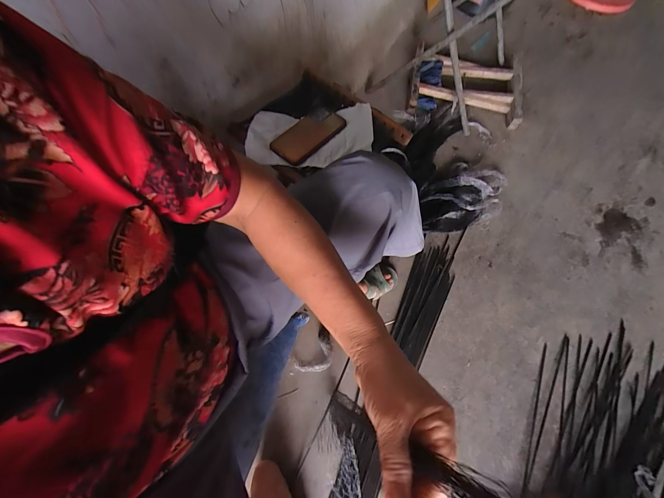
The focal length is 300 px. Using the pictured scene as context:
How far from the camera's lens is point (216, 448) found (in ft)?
1.35

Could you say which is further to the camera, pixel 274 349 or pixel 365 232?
pixel 274 349

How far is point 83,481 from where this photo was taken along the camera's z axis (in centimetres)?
18.5

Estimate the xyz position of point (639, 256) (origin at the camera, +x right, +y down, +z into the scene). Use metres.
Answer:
(0.865, 0.022, 0.816)

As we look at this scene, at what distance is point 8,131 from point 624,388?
3.540 ft

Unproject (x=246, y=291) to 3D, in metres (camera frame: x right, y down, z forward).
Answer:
(-0.124, 0.063, 0.434)

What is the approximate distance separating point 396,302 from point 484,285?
24.5 cm

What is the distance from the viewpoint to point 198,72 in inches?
21.62

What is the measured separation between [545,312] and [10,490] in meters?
0.94

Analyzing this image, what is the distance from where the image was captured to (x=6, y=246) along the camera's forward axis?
0.15 meters

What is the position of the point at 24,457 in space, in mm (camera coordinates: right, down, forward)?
(-177, 120, 173)

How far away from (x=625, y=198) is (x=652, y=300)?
0.31 meters

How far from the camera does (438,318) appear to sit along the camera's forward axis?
0.75 meters

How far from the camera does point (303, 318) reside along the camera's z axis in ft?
2.14

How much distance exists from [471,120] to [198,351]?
1.05 m

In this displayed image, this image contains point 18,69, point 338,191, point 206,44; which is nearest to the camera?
point 18,69

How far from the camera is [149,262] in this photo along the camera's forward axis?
9.07 inches

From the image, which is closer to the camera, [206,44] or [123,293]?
[123,293]

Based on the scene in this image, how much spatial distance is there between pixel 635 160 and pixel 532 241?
19.09 inches

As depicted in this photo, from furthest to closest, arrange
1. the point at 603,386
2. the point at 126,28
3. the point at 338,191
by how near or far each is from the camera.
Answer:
the point at 603,386, the point at 126,28, the point at 338,191

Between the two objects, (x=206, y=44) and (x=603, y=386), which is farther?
(x=603, y=386)

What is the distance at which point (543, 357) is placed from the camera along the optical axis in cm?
71.5

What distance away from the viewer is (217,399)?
0.37 metres
